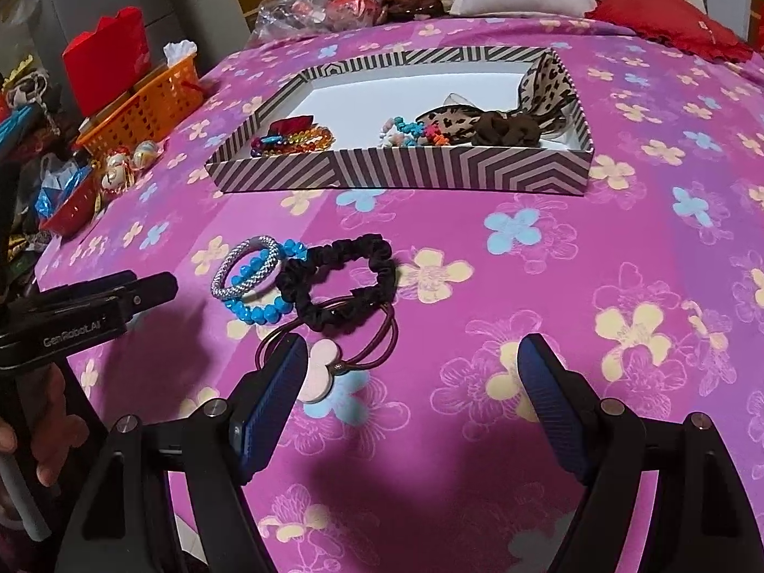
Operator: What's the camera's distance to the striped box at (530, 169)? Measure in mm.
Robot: 200 millimetres
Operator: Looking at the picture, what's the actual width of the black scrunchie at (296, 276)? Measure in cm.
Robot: 6.4 centimetres
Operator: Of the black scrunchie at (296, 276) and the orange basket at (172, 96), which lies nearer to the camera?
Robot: the black scrunchie
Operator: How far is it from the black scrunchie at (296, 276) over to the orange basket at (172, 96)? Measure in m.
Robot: 0.620 metres
